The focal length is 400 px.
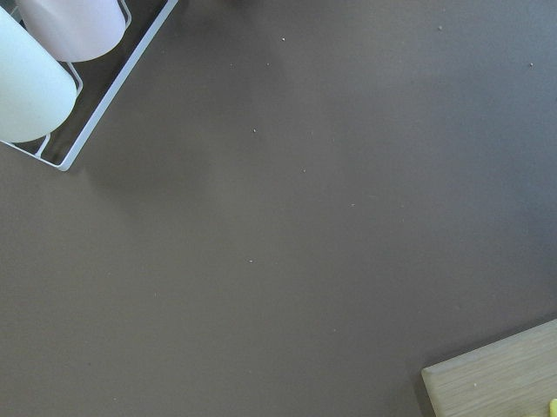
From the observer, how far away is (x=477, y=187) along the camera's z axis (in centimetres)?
41.8

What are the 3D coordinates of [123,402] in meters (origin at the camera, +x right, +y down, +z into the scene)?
(-0.134, 0.166, 0.349)

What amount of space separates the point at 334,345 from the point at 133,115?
295 mm

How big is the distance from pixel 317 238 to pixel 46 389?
272 mm

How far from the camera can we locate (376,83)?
431 millimetres

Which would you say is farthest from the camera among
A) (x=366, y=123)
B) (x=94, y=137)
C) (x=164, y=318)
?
(x=366, y=123)

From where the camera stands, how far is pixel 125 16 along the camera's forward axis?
1.353 ft

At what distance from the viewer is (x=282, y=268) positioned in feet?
1.26

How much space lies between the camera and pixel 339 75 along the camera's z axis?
1.407ft

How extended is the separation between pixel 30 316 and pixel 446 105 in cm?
45.5

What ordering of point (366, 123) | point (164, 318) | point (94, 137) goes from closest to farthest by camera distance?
point (164, 318) < point (94, 137) < point (366, 123)

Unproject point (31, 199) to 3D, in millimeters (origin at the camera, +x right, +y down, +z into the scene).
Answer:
(-230, -11, 376)

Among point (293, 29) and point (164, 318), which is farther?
point (293, 29)

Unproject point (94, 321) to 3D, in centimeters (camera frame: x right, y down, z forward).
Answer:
(-16.4, 9.9, 35.9)

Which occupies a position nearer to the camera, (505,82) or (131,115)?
(131,115)

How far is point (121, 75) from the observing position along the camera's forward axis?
15.88 inches

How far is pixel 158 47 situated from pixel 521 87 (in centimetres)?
39.5

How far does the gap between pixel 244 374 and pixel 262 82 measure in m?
0.29

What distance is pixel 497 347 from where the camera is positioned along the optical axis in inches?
14.70

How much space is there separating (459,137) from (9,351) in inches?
18.70

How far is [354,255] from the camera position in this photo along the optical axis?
0.39 meters

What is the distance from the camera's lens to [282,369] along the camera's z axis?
366 millimetres

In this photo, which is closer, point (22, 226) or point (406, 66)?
point (22, 226)
